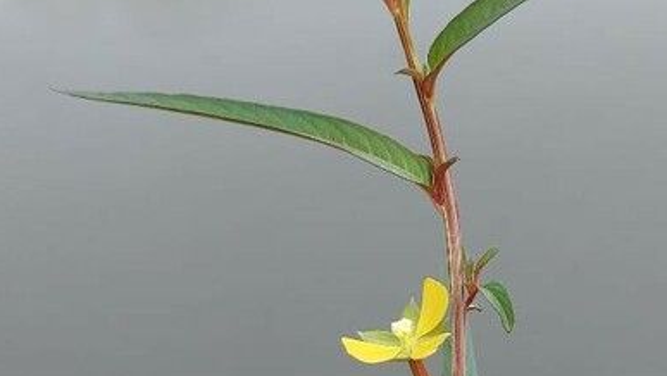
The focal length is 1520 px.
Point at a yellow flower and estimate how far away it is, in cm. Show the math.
Pixel: (405, 330)
Edge pixels: (357, 359), (447, 306)
Apparent size = sqrt((447 - 357)^2 + (359 - 306)^2) = 104 px
Real size ≈ 2.0 cm
Depth = focal length * real size / apparent size = 1520 * 2.0 / 104 = 29.2 cm
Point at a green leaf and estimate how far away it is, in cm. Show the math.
Pixel: (290, 126)
Edge pixels: (69, 92), (431, 164)
Apparent size = sqrt((431 - 69)^2 + (164 - 92)^2) = 369 px
Real size ≈ 6.6 cm
Depth = focal length * real size / apparent size = 1520 * 6.6 / 369 = 27.2 cm
